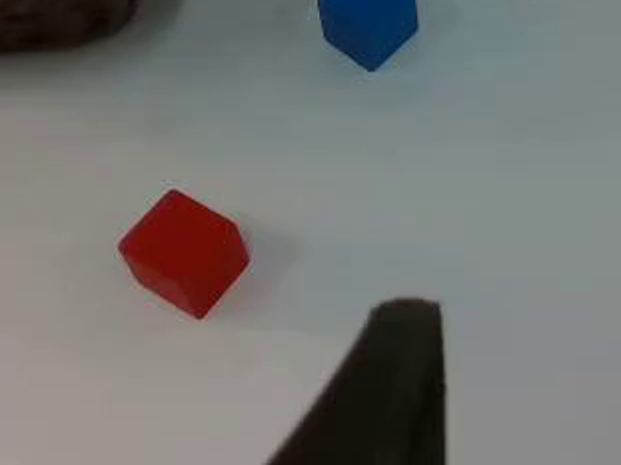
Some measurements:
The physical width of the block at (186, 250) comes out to 38 millimetres.
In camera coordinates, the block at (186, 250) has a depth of 414 millimetres.
